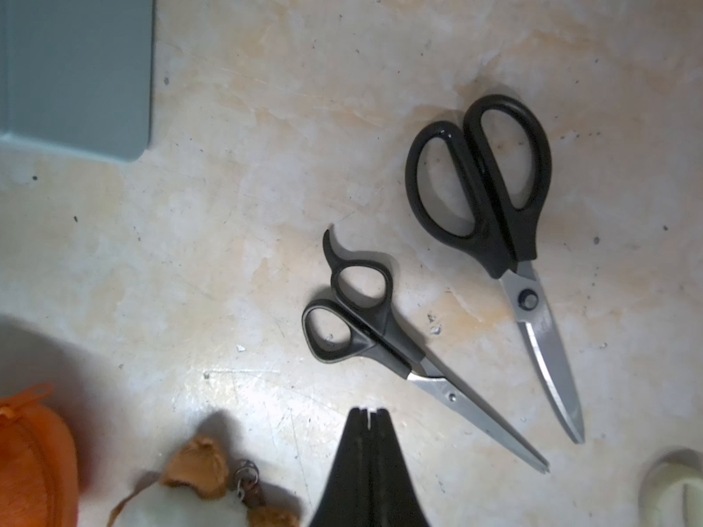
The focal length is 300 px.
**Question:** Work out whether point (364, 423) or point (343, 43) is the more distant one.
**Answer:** Point (343, 43).

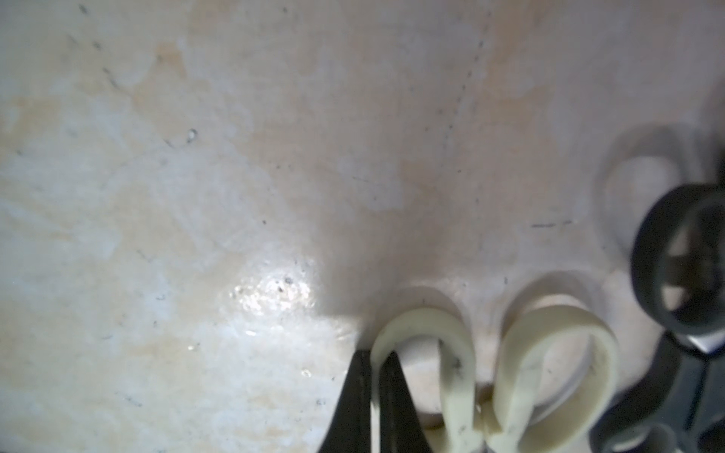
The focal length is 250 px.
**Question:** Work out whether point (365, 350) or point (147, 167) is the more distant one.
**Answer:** Point (365, 350).

